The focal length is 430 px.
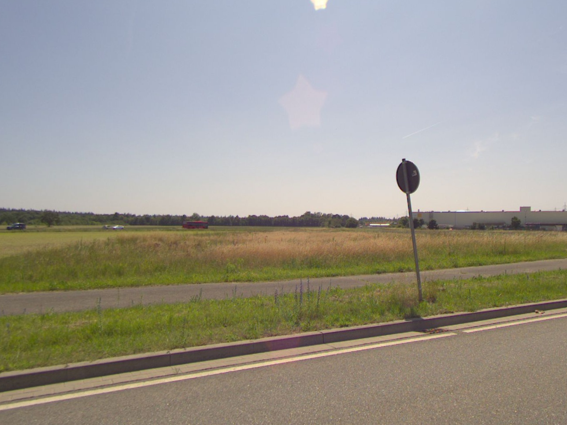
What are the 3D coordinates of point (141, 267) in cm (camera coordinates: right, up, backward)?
(-407, -152, -1274)

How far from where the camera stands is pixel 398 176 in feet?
26.5

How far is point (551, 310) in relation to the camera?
741 cm

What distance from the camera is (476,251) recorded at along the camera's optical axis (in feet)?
65.0

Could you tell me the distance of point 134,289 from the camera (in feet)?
31.2

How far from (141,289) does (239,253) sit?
5.55 meters

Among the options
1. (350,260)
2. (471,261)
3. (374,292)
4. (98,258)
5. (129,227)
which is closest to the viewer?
(374,292)

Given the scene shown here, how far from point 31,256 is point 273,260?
7.44 meters

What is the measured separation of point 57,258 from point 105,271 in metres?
2.98

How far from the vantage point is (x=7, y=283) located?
9899mm

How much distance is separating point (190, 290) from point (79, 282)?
2941mm

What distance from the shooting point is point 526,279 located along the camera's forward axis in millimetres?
9956

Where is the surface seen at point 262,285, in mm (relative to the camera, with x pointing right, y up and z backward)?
(-487, -1655, -10349)

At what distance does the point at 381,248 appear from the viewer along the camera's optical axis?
1771 cm

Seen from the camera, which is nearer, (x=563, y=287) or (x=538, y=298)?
(x=538, y=298)

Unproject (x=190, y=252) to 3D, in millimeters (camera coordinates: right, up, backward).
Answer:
(-3278, -1379, -15733)

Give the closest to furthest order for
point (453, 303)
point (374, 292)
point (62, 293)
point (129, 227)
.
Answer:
1. point (453, 303)
2. point (374, 292)
3. point (62, 293)
4. point (129, 227)

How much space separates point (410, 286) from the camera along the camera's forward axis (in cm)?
805

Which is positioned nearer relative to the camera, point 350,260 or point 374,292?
point 374,292

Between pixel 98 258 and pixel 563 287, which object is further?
pixel 98 258

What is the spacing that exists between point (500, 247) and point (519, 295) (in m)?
14.8

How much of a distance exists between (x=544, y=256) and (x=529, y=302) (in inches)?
540

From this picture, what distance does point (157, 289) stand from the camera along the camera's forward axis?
9590mm
